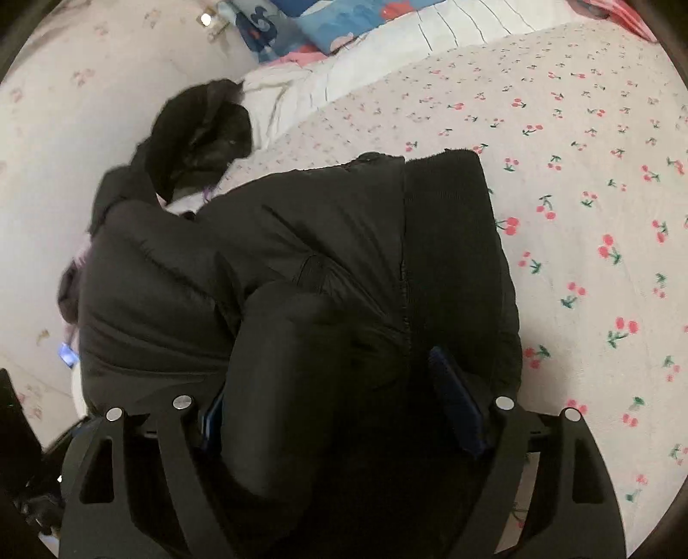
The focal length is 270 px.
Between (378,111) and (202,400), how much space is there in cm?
38.4

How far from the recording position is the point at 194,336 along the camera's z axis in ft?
0.418

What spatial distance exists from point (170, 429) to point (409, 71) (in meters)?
0.520

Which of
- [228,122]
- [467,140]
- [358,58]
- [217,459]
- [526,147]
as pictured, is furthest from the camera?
[228,122]

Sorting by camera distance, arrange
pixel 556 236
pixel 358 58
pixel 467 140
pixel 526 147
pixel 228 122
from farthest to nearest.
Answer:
1. pixel 228 122
2. pixel 358 58
3. pixel 467 140
4. pixel 526 147
5. pixel 556 236

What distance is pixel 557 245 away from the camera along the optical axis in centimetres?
10.7

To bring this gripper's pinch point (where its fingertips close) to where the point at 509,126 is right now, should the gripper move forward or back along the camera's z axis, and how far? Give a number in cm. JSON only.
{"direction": "forward", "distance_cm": 3.0}

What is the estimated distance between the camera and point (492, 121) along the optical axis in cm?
17.3

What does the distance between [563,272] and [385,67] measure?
51.8 cm

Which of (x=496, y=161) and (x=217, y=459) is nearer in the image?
(x=217, y=459)

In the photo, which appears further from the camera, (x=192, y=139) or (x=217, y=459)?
(x=192, y=139)

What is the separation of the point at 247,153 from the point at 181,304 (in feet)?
1.902

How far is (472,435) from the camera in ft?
0.201

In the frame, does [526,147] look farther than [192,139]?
No

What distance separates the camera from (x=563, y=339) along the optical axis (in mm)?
91

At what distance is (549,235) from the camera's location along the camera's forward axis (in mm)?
112

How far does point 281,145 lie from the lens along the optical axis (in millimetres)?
497

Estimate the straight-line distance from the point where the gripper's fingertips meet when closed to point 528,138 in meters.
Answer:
0.199

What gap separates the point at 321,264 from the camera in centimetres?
15.1

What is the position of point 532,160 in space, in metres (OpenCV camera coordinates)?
(0.129, -0.083, 0.134)

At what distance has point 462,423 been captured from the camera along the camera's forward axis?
7.0cm

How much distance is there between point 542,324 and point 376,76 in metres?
0.522

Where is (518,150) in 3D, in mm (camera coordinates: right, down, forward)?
(126, -95, 145)

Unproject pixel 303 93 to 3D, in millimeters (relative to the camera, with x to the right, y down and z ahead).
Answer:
(-101, -476, 549)

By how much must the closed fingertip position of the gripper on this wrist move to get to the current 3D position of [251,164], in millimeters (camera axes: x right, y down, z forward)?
(-210, -305, 414)

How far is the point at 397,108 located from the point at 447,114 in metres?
0.095

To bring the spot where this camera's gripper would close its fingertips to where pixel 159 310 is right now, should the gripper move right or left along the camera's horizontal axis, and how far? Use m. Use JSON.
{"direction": "left", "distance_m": 0.103}
